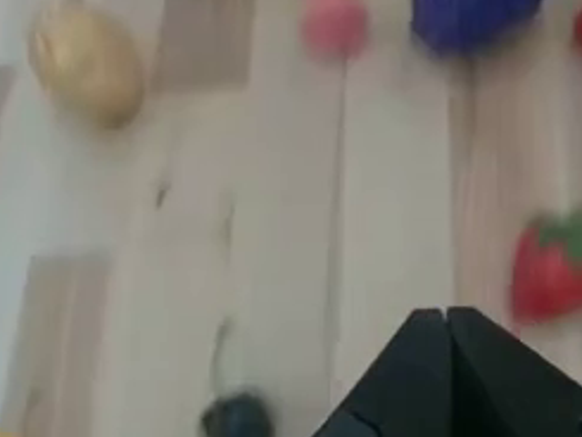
### Distance from point <250, 122> to point <350, 233> in mm?
71 mm

### How much further from the lens than point <435, 426> is point <250, 122> in mm?
265 mm

### What is the depth value of point <148, 378> in mm?
302 mm

### Point <136, 222> — depth in mm?
332 mm

### In three-dimensional space, how far apart are point <148, 378> and point <419, 205> in mm?
123 mm

### What's the depth of point <419, 205> in this frame in mm?
297 mm

